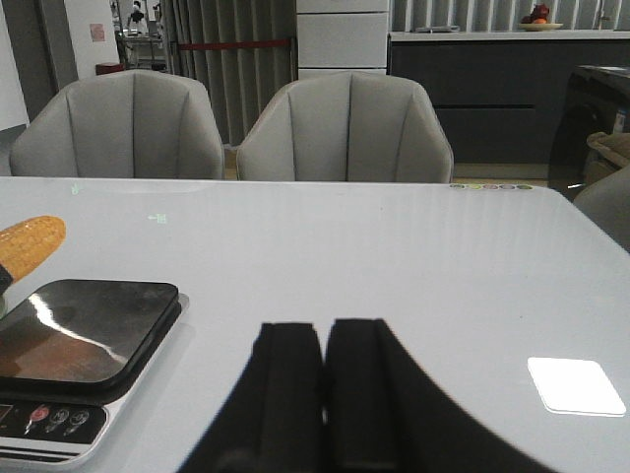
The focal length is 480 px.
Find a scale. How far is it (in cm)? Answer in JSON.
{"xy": [84, 329], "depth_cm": 39.7}
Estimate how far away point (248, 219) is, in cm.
72.1
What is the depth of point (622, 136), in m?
1.48
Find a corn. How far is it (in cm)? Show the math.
Position in the image: (28, 242)
Edges: (20, 221), (43, 262)
Apparent size = √((43 − 20)² + (262 − 221)²) = 47 px
Real size ≈ 3.4 cm
Depth = focal length × real size / apparent size = 480 × 3.4 / 47 = 34.7 cm
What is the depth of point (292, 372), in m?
0.10
